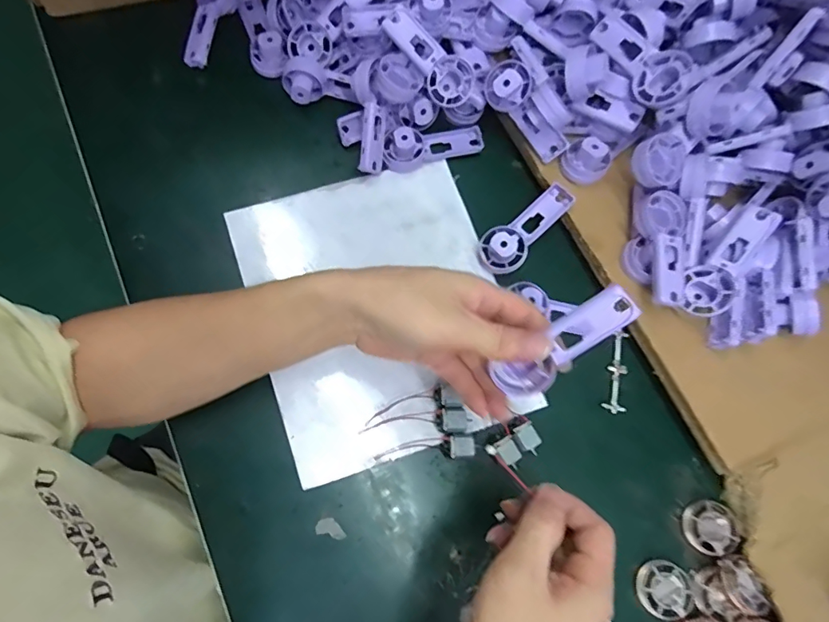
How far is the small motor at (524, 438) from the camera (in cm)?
38.3
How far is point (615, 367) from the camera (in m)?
0.403
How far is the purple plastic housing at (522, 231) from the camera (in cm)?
41.8
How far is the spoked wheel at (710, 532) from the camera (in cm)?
37.4
